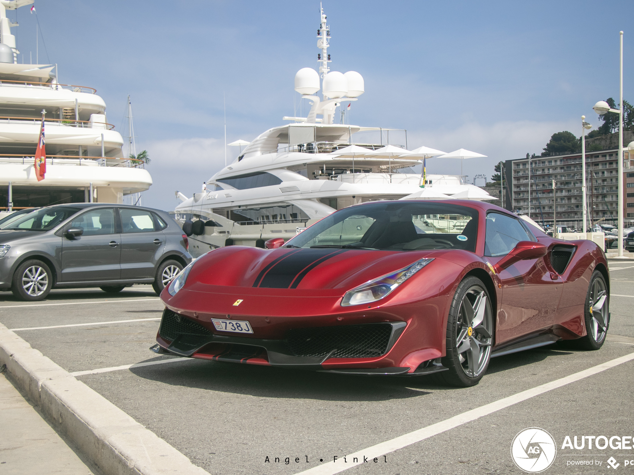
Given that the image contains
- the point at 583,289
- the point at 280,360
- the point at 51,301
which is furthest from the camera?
the point at 51,301

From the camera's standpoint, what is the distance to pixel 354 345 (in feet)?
11.1

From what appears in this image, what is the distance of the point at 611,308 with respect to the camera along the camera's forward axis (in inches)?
322

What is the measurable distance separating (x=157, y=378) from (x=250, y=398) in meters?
0.80

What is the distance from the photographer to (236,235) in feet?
104

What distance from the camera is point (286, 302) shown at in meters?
3.46

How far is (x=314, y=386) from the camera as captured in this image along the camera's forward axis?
3.76m

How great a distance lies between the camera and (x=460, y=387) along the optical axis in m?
3.72

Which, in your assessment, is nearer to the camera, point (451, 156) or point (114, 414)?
point (114, 414)

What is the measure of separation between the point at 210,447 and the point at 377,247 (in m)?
2.09

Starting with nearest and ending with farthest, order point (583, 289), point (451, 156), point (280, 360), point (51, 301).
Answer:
1. point (280, 360)
2. point (583, 289)
3. point (51, 301)
4. point (451, 156)

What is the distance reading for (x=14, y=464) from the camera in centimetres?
265

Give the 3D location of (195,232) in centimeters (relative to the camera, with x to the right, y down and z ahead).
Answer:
(-678, -26, 3404)

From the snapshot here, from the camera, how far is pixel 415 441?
8.87 ft

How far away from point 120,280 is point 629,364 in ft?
23.7

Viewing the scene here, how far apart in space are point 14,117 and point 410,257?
107 ft

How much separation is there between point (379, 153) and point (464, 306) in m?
24.7

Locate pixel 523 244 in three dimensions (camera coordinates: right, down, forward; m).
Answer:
(1.48, 0.05, 4.37)

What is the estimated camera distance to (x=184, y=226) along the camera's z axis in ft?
109

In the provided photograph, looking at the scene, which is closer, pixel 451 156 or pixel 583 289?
pixel 583 289

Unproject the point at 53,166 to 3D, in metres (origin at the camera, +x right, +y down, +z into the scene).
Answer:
(-12.50, -3.38, 29.11)

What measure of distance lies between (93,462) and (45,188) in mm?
30778

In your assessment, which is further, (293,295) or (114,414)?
(293,295)
